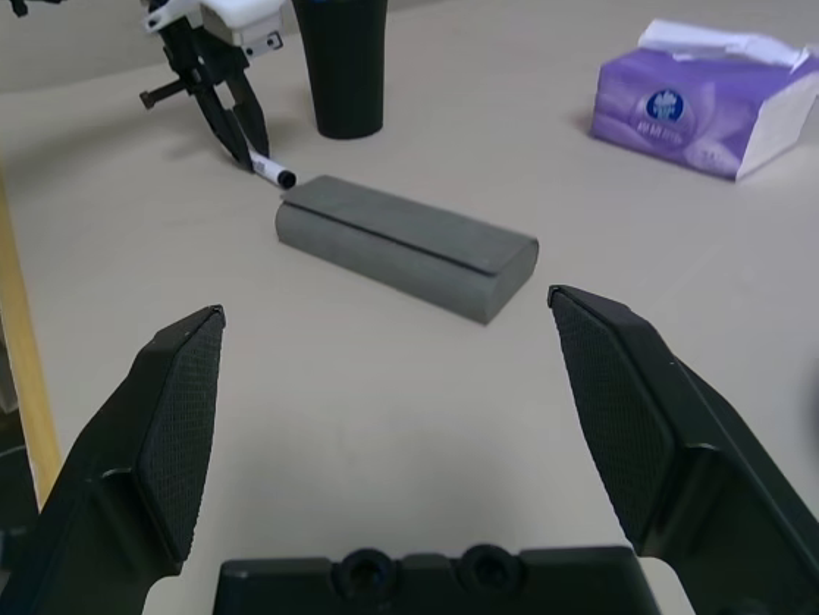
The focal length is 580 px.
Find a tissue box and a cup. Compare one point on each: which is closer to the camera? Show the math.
Tissue box: at (702, 96), depth ~ 39.4 cm
Cup: at (345, 55), depth ~ 47.1 cm
Depths: 39.4 < 47.1
Closer to the camera: tissue box
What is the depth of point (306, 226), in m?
0.369
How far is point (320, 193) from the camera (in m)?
0.379
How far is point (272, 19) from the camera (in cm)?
38.9
